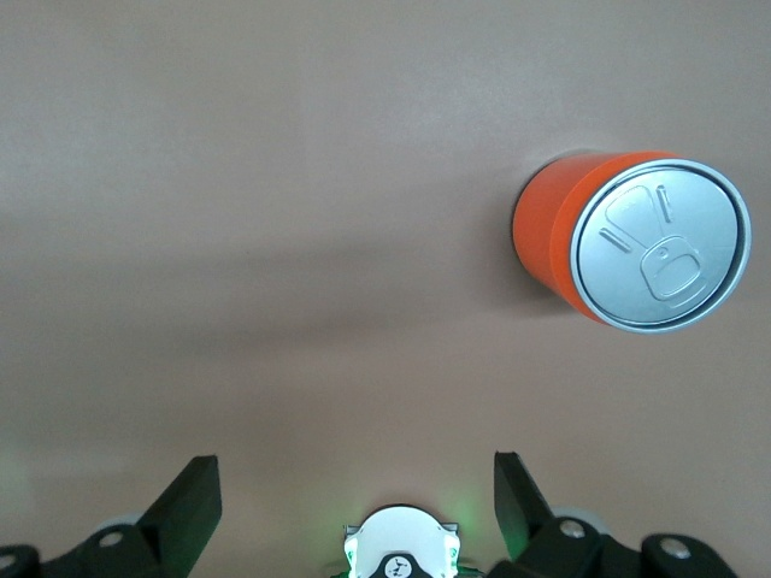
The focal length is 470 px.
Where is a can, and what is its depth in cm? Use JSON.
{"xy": [639, 237], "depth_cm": 42.0}
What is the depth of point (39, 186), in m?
0.62
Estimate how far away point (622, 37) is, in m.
0.56
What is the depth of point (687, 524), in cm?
73.0
